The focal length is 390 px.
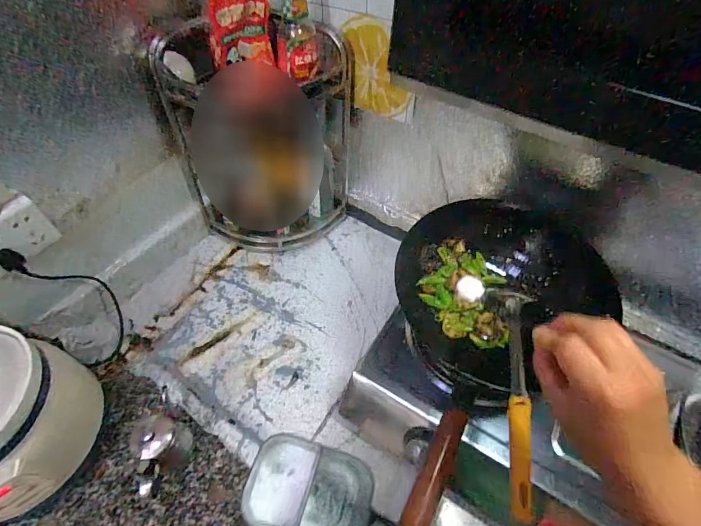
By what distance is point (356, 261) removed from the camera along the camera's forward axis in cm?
92.5

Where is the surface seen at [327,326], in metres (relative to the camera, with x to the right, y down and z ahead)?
(-0.048, 0.134, 0.820)

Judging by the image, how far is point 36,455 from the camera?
0.525 metres

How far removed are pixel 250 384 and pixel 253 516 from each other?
0.355 m

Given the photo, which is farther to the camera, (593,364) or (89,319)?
(89,319)

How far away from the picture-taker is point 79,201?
0.688m

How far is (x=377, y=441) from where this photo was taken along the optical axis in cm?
64.4

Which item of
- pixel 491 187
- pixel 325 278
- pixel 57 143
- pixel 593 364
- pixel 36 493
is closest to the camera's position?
pixel 593 364

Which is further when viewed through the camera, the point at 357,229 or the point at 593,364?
the point at 357,229

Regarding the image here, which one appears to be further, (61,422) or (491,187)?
(491,187)

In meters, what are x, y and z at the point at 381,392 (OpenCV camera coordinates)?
(0.050, 0.211, 0.637)

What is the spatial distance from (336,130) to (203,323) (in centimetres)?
49.1

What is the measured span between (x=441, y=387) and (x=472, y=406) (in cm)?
6.3

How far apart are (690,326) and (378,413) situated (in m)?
0.569

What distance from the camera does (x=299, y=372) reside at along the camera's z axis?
0.758 meters

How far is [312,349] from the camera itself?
0.787 metres

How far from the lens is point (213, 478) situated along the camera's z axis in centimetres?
62.7

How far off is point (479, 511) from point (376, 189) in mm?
648

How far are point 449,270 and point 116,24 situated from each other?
0.671m

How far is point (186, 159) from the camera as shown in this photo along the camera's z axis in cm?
81.7

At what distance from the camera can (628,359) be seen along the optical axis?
27.3cm

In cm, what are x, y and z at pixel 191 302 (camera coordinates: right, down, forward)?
(-34.4, 8.6, 84.5)

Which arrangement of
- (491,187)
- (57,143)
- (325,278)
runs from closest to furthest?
1. (57,143)
2. (491,187)
3. (325,278)
